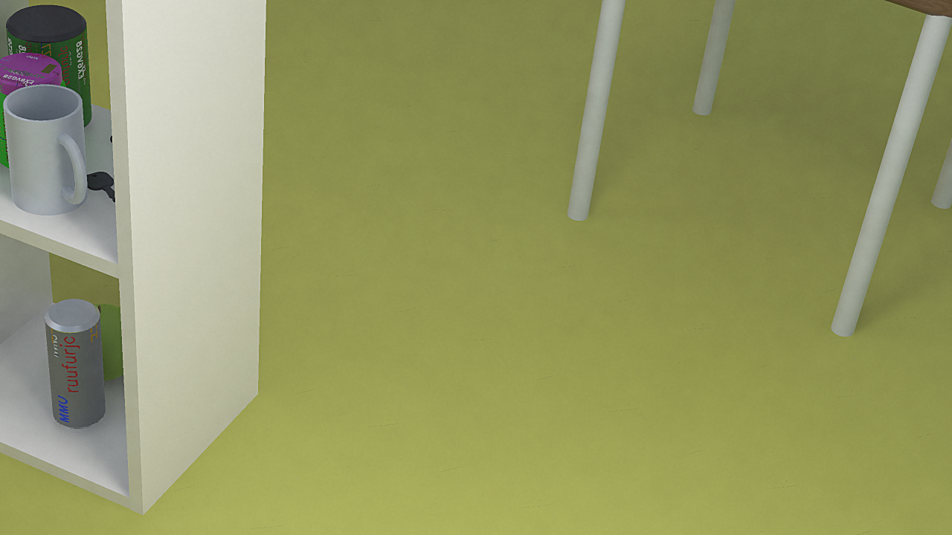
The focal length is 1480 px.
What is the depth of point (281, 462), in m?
1.536
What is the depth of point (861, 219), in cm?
203.9
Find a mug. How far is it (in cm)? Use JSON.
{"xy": [46, 148], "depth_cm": 129.7}
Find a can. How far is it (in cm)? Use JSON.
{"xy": [75, 362], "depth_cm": 146.8}
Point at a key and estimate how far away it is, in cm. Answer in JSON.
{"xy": [101, 183], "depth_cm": 138.3}
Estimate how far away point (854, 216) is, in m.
2.044
